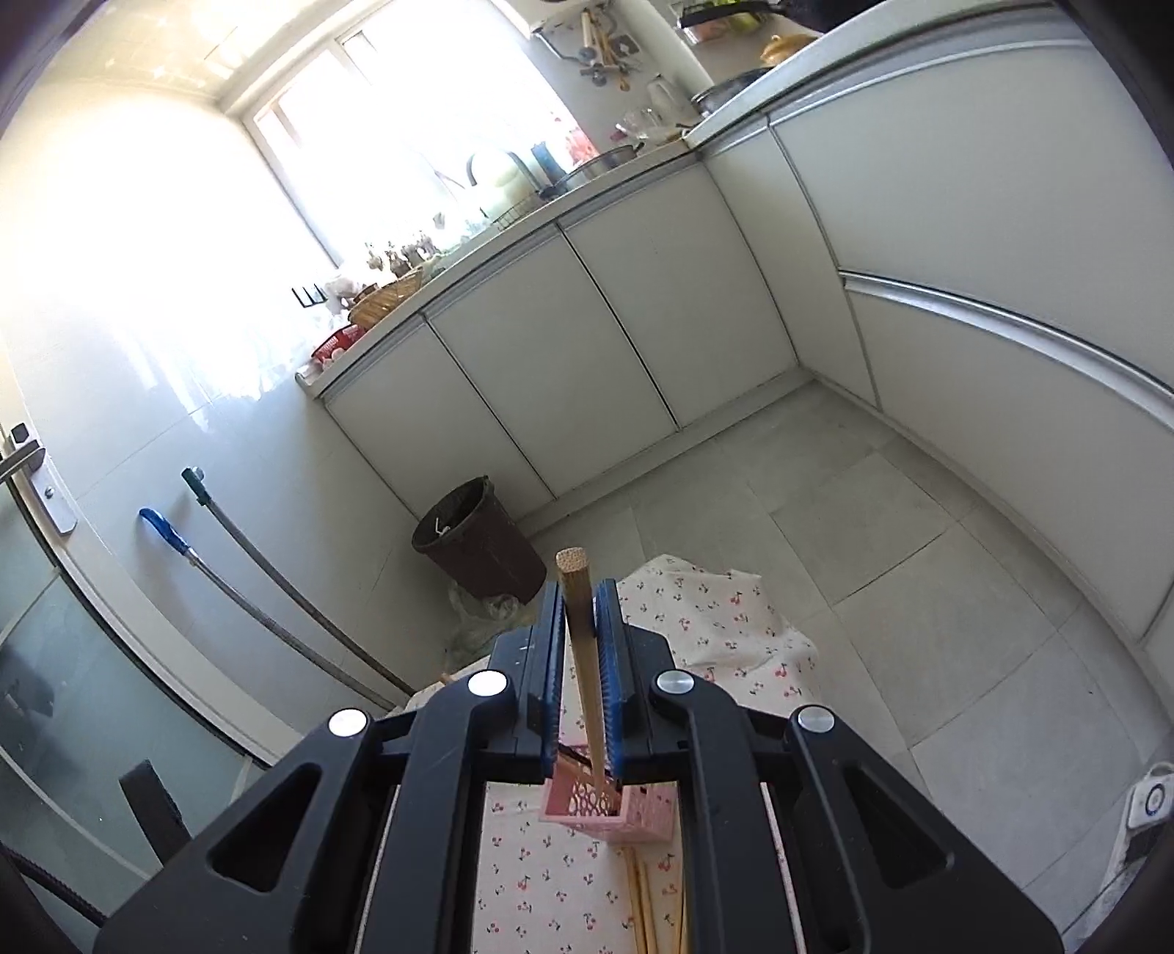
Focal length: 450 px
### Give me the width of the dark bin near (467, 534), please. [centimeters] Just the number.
21.2

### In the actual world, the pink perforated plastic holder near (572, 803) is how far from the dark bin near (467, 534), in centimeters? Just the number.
77.1

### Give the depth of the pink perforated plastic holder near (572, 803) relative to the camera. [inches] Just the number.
12.3

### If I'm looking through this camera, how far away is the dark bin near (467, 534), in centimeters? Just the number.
102.4

